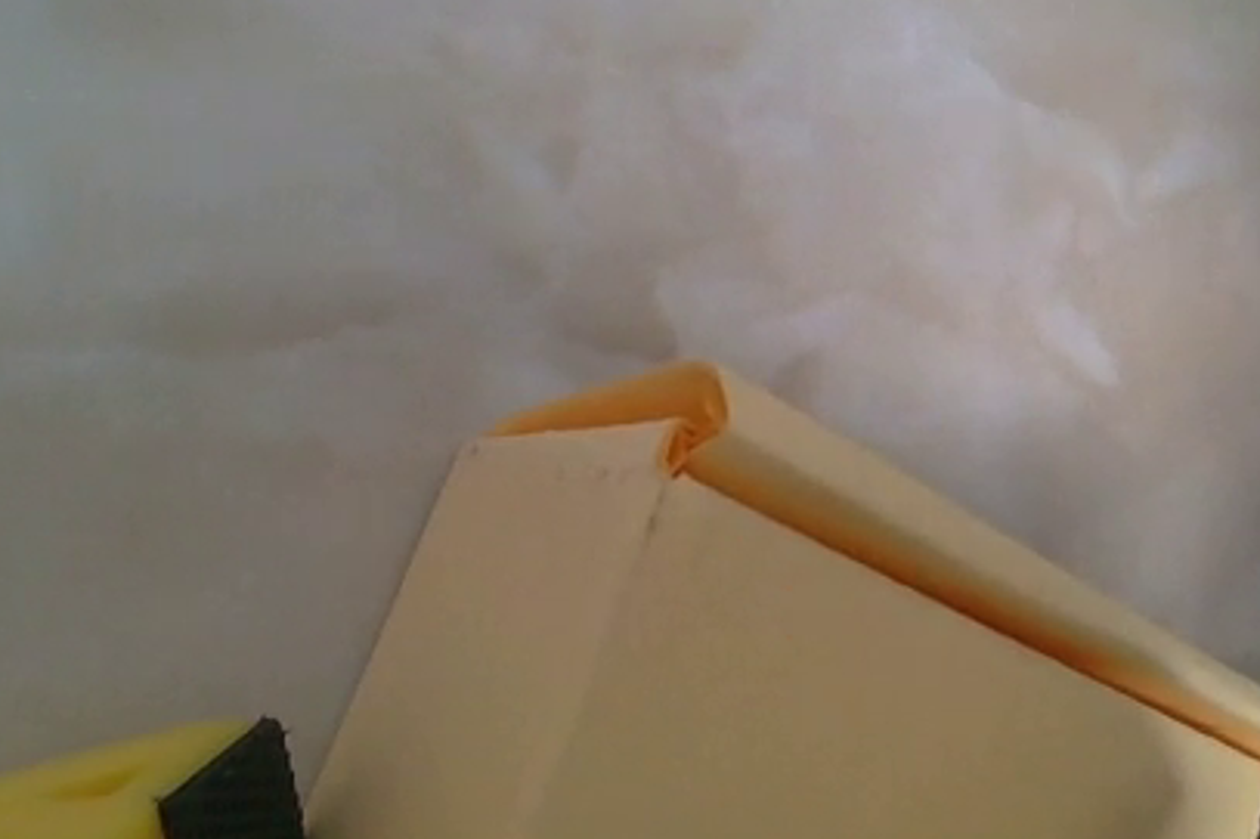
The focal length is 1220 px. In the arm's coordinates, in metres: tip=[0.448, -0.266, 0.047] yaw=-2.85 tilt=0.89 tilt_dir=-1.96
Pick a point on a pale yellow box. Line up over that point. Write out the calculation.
Pale yellow box: at (794, 806)
Where the gripper would land: (782, 792)
Offset right in the image ≈ -0.008 m
Offset up in the image ≈ 0.001 m
Image right, in the arm's axes = (cos(yaw), sin(yaw)) = (cos(-2.85), sin(-2.85)) = (-0.958, -0.287)
Image up, in the arm's axes = (-sin(yaw), cos(yaw)) = (0.287, -0.958)
Move = offset right * image right + offset up * image up = -0.008 * (-0.958, -0.287) + 0.001 * (0.287, -0.958) = (0.008, 0.001) m
Goal = tip + move = (0.448, -0.266) + (0.008, 0.001) = (0.456, -0.265) m
Length of the move = sqrt(0.008^2 + 0.001^2) = 0.008 m
Lined up before moving (within 0.02 m)? 0.008 < 0.02, so yes
